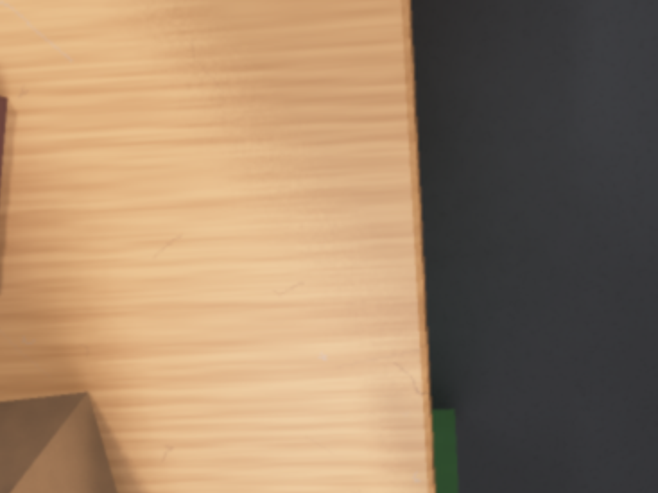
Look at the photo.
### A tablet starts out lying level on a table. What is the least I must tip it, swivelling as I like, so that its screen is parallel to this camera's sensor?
approx. 18 degrees

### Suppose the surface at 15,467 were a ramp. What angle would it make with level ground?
approx. 90 degrees

